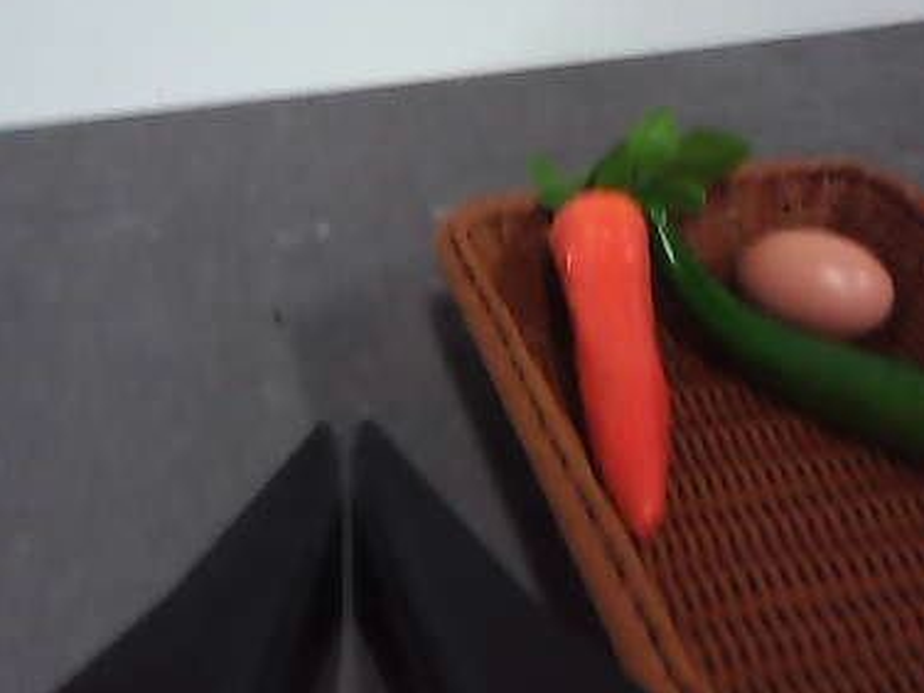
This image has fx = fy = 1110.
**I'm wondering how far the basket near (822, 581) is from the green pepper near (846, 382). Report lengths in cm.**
7cm.

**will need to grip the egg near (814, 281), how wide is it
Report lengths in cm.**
4cm.

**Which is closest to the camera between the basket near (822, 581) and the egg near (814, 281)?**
The basket.

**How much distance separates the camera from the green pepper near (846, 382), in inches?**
15in.

